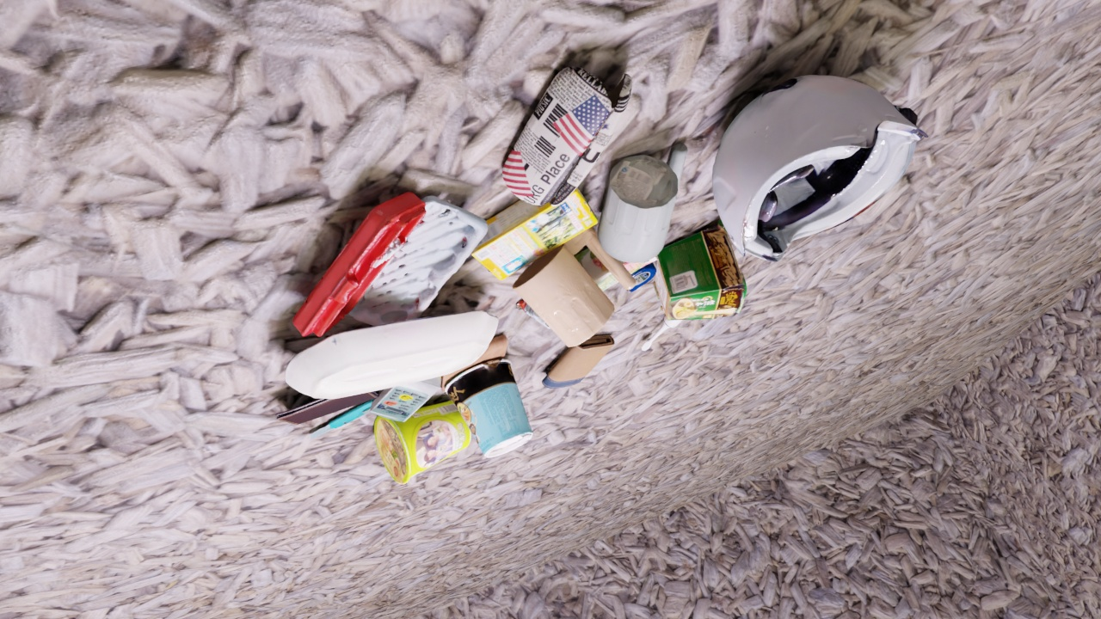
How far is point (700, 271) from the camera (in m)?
1.079
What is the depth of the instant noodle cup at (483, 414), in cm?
118.0
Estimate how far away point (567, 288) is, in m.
0.934
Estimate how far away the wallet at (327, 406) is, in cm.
106.3
